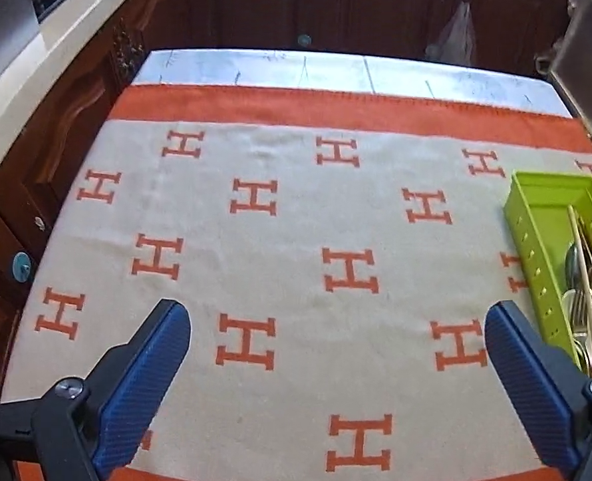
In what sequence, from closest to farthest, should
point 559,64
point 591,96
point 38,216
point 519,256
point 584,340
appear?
1. point 584,340
2. point 519,256
3. point 38,216
4. point 591,96
5. point 559,64

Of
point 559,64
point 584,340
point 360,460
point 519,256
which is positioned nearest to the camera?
point 360,460

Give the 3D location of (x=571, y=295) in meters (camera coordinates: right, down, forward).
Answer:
(0.248, 0.059, 0.311)

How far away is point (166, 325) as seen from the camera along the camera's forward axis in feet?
0.350

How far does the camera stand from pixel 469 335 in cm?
32.3

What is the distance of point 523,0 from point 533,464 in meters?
1.133

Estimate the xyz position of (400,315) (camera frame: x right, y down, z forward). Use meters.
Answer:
(0.087, 0.065, 0.336)

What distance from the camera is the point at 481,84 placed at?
1.775ft

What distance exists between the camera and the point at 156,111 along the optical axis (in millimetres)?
479

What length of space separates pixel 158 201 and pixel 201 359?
171 mm

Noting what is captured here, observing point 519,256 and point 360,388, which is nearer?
point 360,388

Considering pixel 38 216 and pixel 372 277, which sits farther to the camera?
pixel 38 216

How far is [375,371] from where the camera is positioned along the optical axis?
308mm

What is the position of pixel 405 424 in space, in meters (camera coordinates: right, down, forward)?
(0.079, 0.143, 0.283)

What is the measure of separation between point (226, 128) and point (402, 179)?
21.1 centimetres

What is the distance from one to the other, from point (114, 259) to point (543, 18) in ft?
4.017

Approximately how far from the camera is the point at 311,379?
12.04 inches

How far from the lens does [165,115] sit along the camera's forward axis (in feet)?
1.558

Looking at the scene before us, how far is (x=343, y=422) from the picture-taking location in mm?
286

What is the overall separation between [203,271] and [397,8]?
93.0cm

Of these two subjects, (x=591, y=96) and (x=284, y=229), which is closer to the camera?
(x=284, y=229)

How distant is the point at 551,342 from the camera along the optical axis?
0.301 meters

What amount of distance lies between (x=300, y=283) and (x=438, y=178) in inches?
7.76
